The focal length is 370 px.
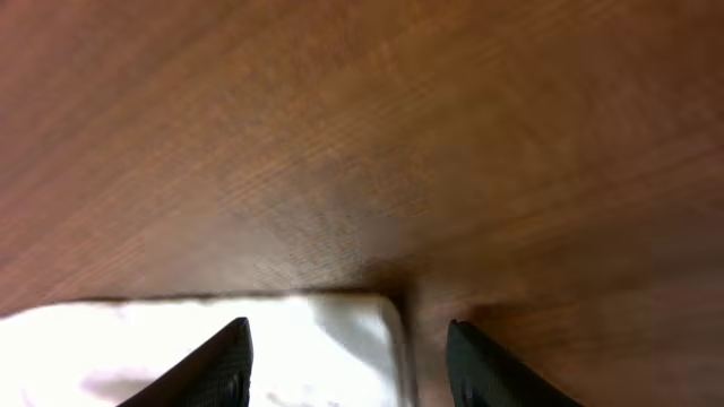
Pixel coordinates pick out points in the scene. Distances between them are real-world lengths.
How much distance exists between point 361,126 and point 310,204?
0.030 metres

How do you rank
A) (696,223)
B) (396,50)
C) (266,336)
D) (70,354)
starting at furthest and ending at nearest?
1. (70,354)
2. (266,336)
3. (396,50)
4. (696,223)

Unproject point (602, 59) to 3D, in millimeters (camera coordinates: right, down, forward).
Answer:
(58, -34, 86)

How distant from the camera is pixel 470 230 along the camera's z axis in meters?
0.099

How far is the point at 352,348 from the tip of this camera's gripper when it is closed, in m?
0.022

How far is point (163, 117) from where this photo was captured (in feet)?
0.495

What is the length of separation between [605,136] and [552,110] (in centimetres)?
1.3

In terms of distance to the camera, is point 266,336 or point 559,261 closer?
point 559,261

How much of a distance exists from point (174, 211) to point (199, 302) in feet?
0.124

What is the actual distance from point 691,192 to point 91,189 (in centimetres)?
22.1

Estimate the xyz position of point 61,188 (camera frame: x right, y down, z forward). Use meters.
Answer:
(-0.150, -0.007, 0.184)

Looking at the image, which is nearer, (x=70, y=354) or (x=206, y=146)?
(x=206, y=146)

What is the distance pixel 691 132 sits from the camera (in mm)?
79

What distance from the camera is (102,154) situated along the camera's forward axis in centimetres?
16.9

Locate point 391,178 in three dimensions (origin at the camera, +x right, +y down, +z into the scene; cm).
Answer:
(1.0, -0.7, 10.9)

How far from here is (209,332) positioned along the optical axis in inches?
5.54

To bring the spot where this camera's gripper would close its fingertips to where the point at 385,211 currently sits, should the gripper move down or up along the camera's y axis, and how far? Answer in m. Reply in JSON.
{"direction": "up", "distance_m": 0.032}

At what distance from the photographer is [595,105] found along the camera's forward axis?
0.283ft

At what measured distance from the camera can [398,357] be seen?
0.108 meters

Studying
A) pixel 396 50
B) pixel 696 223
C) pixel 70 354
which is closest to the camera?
pixel 696 223

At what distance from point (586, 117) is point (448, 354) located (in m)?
0.069

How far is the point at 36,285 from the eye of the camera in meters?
0.195

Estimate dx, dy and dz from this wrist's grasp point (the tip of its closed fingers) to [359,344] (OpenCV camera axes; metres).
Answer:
(0.000, 0.009, 0.018)

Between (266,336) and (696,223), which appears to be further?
(266,336)

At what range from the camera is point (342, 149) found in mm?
116

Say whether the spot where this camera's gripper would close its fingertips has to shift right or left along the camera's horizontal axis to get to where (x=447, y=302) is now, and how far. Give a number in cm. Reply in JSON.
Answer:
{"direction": "right", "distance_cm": 2.5}

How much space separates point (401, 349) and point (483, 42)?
3.51 inches
